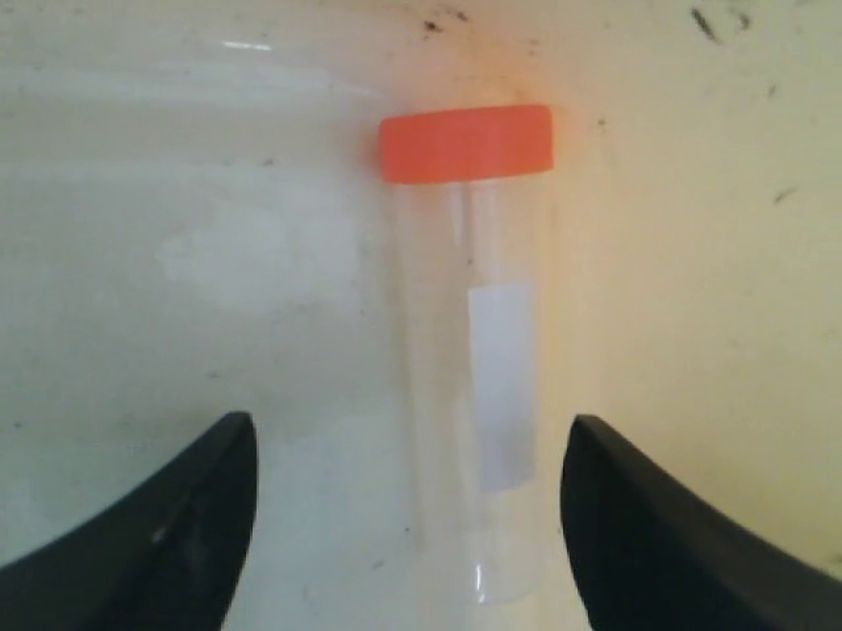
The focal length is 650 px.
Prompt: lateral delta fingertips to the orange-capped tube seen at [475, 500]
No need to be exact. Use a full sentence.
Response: The sideways correction needed to align the end effector with the orange-capped tube seen at [475, 500] is 14 mm right.

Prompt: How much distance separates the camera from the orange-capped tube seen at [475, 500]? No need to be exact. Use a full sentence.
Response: The camera depth at the orange-capped tube seen at [475, 500] is 156 mm.

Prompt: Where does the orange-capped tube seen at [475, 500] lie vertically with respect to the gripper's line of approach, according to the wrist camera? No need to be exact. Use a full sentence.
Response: To bring the jaws onto the orange-capped tube seen at [475, 500] vertically in the wrist view, the gripper should travel 31 mm down.

